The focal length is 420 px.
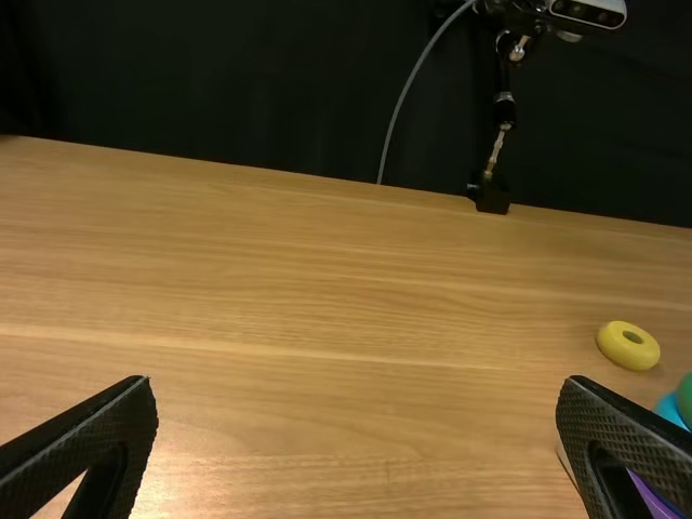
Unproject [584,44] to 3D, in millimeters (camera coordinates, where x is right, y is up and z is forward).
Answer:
(355, 321, 632)

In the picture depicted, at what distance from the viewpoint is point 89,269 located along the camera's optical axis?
0.350 m

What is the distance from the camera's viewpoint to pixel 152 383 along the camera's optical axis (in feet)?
0.879

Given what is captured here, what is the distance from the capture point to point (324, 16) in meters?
0.583

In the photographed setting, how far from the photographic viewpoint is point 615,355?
0.360 m

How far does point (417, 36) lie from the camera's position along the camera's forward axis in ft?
1.961

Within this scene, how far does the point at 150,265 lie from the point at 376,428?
239mm

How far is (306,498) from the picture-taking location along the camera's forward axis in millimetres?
223

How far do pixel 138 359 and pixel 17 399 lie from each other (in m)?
0.066

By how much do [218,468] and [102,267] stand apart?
0.705ft

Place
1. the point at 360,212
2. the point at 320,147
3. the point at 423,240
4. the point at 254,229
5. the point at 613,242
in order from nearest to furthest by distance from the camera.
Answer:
the point at 254,229 → the point at 423,240 → the point at 360,212 → the point at 613,242 → the point at 320,147

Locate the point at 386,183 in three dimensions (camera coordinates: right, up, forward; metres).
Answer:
(0.062, 0.124, 0.710)

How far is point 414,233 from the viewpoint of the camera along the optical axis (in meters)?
0.509

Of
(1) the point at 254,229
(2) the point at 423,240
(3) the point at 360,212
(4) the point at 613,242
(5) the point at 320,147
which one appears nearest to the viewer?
(1) the point at 254,229

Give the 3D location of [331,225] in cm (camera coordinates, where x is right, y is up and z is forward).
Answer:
(-2.1, 3.7, 48.9)

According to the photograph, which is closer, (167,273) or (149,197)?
(167,273)

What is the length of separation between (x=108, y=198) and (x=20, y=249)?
115mm

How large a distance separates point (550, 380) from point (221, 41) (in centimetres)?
58.8

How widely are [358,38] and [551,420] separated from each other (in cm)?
53.8

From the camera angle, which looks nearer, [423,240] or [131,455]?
[131,455]

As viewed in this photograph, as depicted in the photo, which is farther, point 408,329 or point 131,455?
point 408,329

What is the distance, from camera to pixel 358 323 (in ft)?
1.153

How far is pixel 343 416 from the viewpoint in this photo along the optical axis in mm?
272
